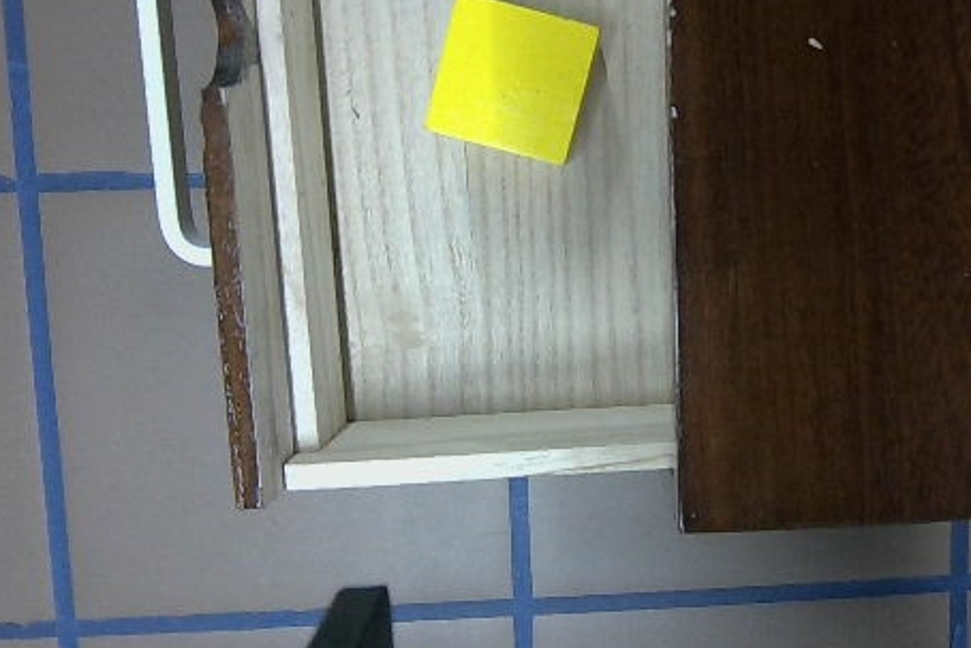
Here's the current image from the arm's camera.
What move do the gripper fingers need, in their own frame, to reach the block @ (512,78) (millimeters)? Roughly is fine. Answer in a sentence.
It's 48 millimetres left, 95 millimetres up and 194 millimetres forward.

